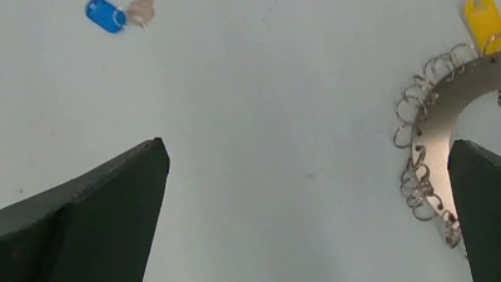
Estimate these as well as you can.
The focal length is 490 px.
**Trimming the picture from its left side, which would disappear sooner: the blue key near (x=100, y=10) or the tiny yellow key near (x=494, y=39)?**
The blue key.

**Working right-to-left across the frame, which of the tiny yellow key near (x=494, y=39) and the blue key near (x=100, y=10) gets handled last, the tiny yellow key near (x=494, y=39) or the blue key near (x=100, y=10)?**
The blue key.

